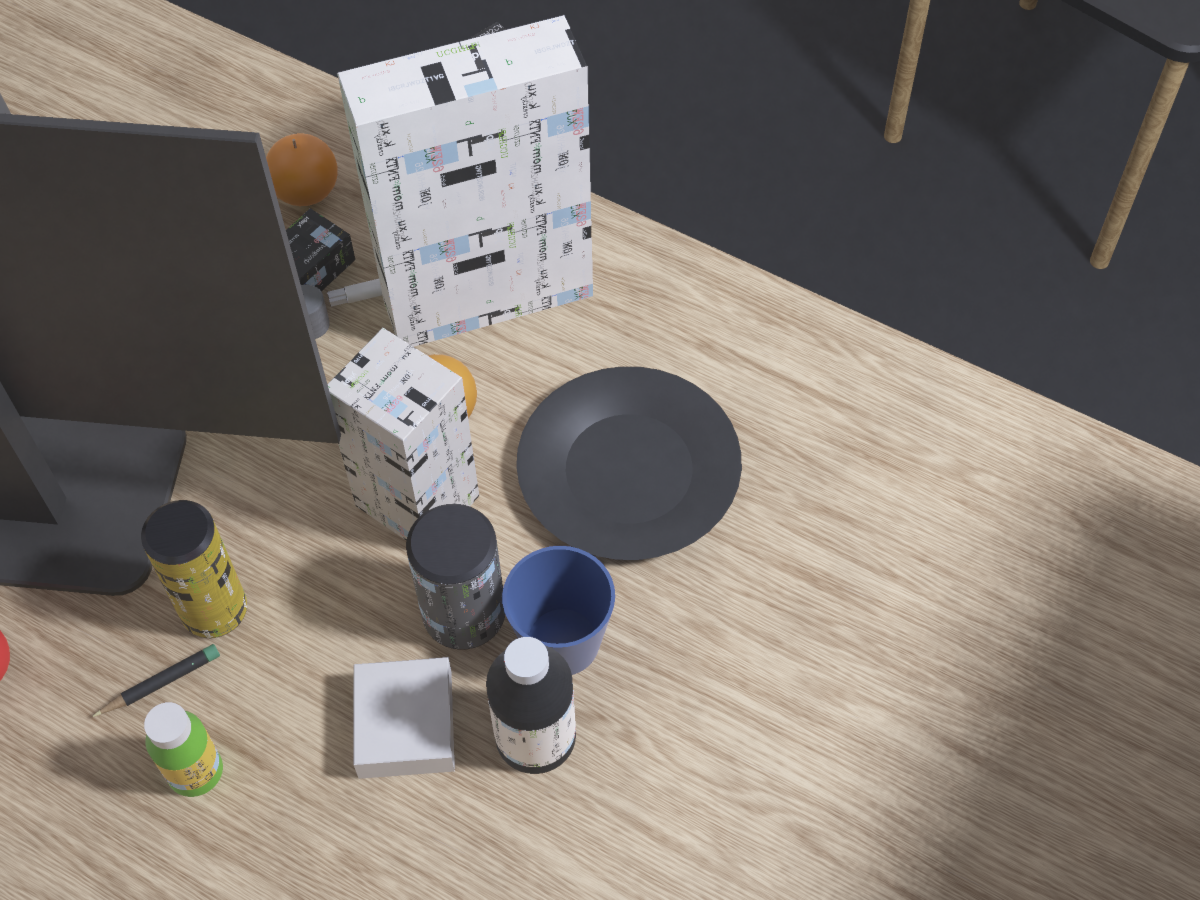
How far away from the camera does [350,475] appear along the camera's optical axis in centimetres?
134.2

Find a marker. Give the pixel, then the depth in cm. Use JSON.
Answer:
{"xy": [162, 679], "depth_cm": 130.2}

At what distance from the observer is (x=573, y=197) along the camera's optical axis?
1.37m

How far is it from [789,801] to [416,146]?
0.56 m

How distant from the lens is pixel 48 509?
1.35 m

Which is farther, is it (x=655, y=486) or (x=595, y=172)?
(x=595, y=172)

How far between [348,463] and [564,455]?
18.6 centimetres

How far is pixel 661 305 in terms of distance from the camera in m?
1.49

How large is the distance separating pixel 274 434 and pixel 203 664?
0.20 m

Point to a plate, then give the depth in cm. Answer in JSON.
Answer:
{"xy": [629, 463], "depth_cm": 140.4}

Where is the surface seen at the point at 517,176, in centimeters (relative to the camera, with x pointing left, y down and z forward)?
(6.5, -21.4, 132.9)

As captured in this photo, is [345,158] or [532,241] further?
[345,158]

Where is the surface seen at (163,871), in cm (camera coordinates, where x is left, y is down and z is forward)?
(31.7, 30.6, 123.5)

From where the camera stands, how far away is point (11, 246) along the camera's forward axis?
1.09 m

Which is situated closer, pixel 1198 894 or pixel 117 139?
pixel 117 139

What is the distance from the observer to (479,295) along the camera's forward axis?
4.727 feet

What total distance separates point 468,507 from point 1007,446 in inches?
18.39

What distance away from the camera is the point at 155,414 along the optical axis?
1.26 m

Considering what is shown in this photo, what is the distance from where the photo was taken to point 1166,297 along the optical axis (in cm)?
250.8
